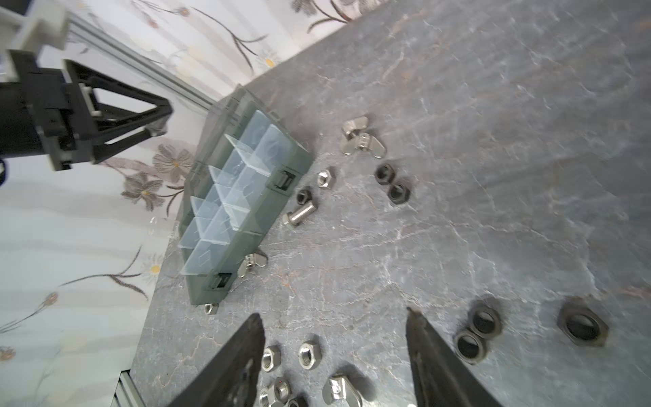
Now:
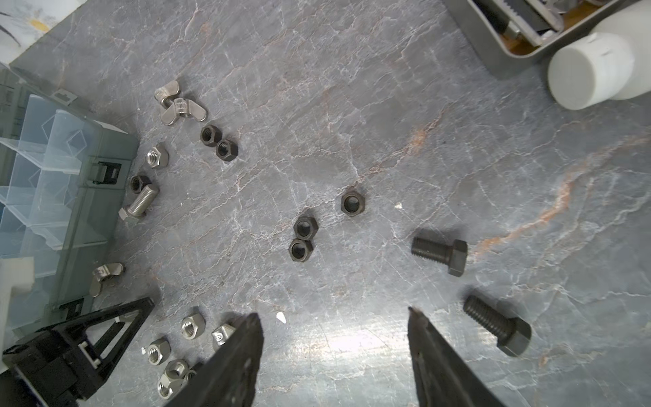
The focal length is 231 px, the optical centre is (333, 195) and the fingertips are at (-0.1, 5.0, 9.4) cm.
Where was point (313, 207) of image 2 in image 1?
[499, 298]
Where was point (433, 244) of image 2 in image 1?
out of view
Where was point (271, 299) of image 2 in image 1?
[405, 382]
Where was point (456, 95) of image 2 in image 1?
out of view
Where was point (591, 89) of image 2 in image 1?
out of view
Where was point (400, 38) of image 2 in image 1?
out of view
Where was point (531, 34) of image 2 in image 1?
out of view
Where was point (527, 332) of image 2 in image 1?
out of view
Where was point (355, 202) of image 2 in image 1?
[584, 325]
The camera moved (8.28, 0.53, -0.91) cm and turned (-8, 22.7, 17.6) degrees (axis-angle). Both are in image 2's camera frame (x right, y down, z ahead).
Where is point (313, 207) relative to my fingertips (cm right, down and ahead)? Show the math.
In image 1: (499, 298)
Lens distortion: small
Corrected for the turn = (499, 298) rotated by (8, -22.7, -17.6) degrees = (397, 216)
Disparity in x = 397 − 313 = 84 px
Pixels from centre = 397 − 333 = 64 px
Depth = (focal length × move right − pixels from centre × move ahead) / disparity = (231 × 8.28 − 64 × (-0.91)) / 84 = (1912.68 − (-58.24)) / 84 = 1970.92 / 84 = 23.5 cm
Right of the camera = (x − centre x) × depth / focal length = (313 − 333) × 23.5 / 231 = -2.0 cm
Down from the camera = (y − centre y) × depth / focal length = (207 − 195) × 23.5 / 231 = 1.2 cm
Offset = (right, down, depth) − fingertips = (-2.0, 1.2, 23.5) − (-0.1, 5.0, 9.4) = (-1.9, -3.8, 14.1) cm
Between the fingers? no
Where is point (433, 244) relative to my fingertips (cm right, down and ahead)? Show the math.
In image 1: out of view, so can't triangulate
Depth ≈ 18.8 cm
Right of the camera ≈ 8.1 cm
Down from the camera ≈ 3.8 cm
Offset = (right, down, depth) − fingertips = (8.1, 3.8, 18.8) − (-0.1, 5.0, 9.4) = (8.2, -1.2, 9.4) cm
Between the fingers? no
